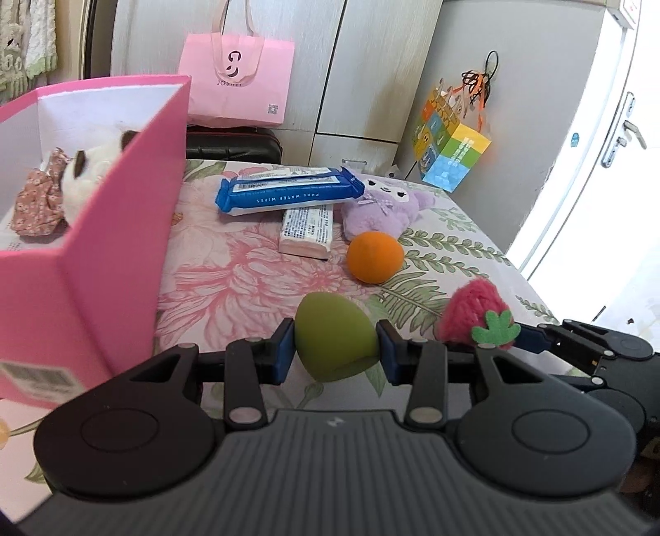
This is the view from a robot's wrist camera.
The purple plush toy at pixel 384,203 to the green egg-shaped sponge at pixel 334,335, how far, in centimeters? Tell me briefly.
Estimated: 18.0 cm.

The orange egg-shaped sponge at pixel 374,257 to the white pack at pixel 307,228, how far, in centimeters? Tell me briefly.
Estimated: 5.7 cm.

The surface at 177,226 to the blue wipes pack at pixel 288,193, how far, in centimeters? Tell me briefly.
Estimated: 10.0 cm.

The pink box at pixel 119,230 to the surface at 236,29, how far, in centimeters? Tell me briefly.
Estimated: 89.9 cm.

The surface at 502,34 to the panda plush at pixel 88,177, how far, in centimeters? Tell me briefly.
Estimated: 96.7 cm.

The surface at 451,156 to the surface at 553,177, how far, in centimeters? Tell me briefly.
Estimated: 27.0 cm.

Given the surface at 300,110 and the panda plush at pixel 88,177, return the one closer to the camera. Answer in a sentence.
That's the panda plush at pixel 88,177.

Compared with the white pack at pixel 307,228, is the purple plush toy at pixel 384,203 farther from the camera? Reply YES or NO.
YES

